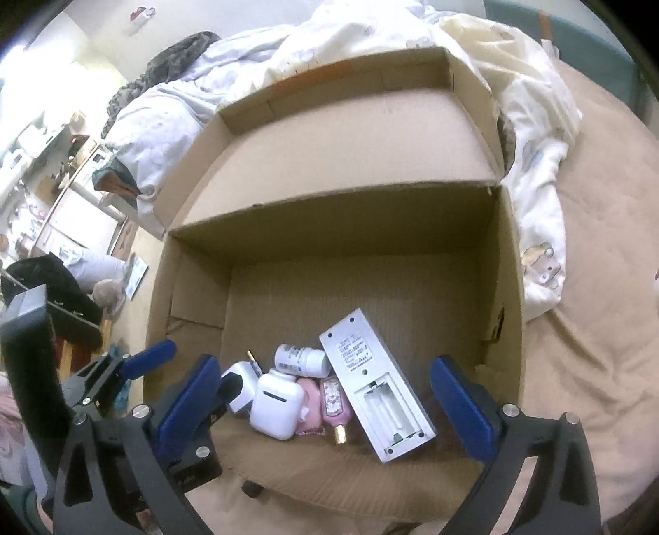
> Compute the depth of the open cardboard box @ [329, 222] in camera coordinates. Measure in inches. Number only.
7.0
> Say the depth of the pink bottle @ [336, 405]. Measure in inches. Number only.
7.4
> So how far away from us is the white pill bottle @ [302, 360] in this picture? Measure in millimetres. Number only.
209
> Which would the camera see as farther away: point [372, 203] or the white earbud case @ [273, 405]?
white earbud case @ [273, 405]
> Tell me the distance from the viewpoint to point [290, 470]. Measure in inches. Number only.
5.5
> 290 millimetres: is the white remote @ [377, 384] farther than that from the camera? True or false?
False.
